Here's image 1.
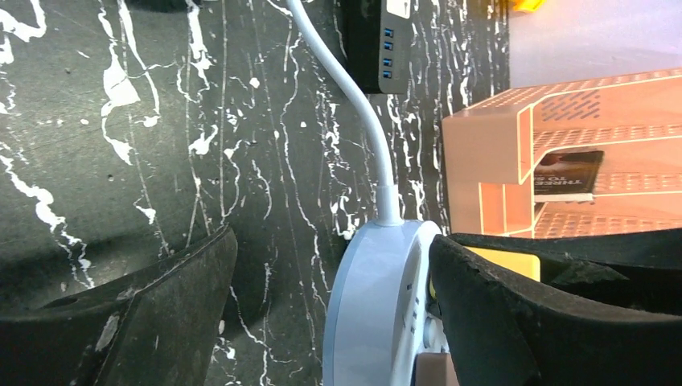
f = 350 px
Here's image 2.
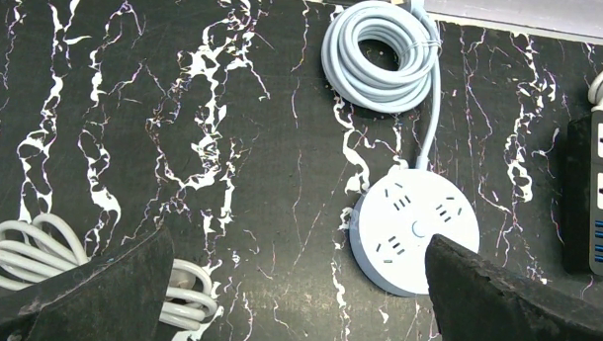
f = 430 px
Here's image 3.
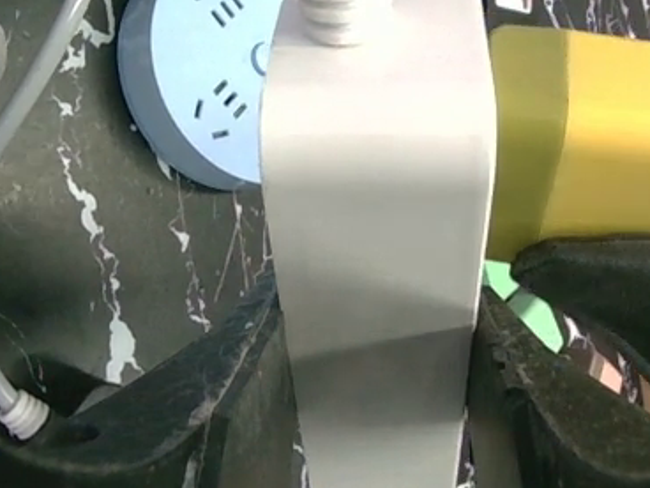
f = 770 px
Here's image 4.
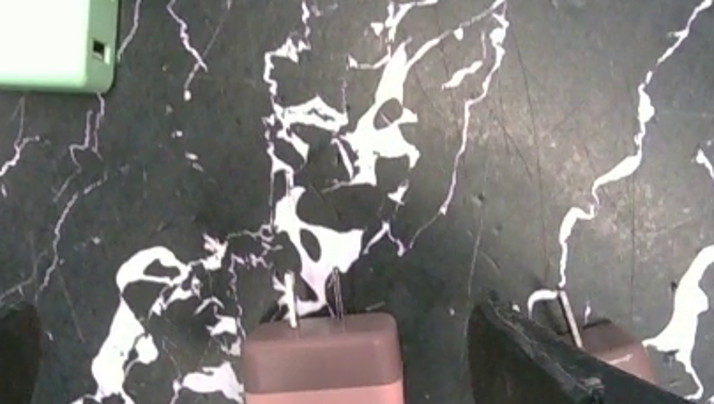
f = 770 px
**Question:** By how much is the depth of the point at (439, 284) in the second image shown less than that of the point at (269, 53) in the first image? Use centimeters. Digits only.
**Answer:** 9.6

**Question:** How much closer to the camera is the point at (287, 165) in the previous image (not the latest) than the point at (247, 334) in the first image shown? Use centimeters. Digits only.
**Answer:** 12.3

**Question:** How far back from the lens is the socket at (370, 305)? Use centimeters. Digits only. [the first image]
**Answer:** 12.7

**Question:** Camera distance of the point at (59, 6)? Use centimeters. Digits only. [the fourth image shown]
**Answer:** 19.6

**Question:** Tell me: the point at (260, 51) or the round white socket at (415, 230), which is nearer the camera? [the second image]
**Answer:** round white socket at (415, 230)

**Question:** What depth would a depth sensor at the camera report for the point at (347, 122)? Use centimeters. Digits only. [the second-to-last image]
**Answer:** 10.4

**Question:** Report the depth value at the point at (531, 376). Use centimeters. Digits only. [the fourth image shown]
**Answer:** 11.4

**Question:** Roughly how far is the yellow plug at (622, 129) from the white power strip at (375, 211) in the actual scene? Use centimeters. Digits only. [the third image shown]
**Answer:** 4.5

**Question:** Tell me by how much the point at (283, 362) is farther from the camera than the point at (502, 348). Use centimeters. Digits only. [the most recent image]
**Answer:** 6.7

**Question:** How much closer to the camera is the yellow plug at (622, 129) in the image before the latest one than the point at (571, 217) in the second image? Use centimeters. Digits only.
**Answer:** 28.3

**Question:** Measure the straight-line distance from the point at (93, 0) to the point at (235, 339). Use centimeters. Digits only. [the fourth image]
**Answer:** 10.3

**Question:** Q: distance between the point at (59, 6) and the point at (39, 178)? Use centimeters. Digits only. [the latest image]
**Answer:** 5.6

